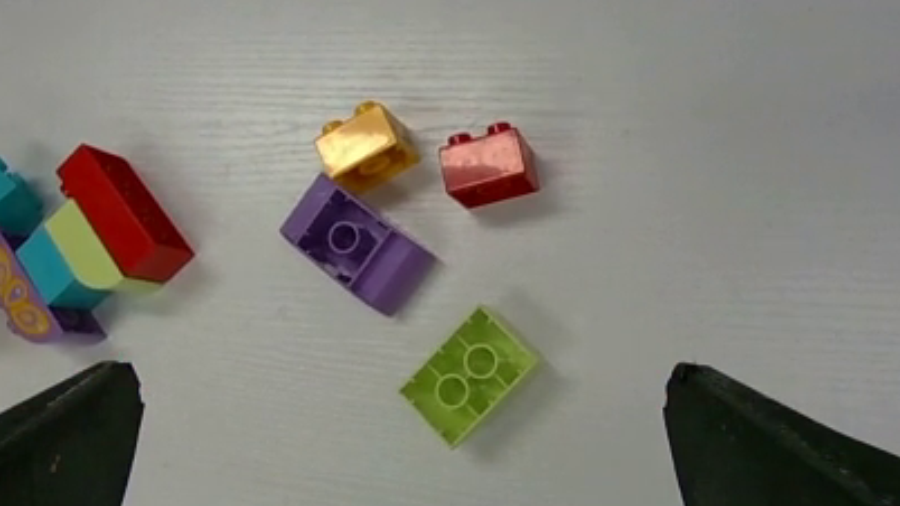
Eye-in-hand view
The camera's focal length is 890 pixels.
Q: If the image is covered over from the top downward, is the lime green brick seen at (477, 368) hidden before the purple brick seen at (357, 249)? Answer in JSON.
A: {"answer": "no"}
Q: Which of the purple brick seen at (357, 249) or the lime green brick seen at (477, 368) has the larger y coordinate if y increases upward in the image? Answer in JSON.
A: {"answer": "the purple brick"}
